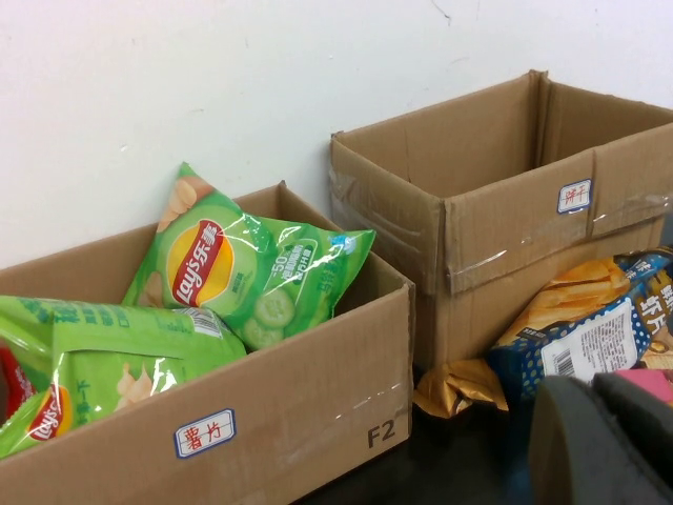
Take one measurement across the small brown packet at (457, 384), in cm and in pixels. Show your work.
Actual size ~ 4.2 cm
Endpoints: (455, 362), (461, 410)
Size in pixels = sqrt((461 - 455)**2 + (410 - 362)**2) = 48 px
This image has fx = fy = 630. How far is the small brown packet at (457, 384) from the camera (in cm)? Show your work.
Distance from the camera = focal length * actual size / size in pixels = 630 * 4.2 / 48 = 55.1 cm
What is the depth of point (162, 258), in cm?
50.9
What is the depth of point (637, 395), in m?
0.101
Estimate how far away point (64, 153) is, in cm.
49.4
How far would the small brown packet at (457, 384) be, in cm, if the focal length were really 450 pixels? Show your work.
Distance from the camera = focal length * actual size / size in pixels = 450 * 4.2 / 48 = 39.4 cm
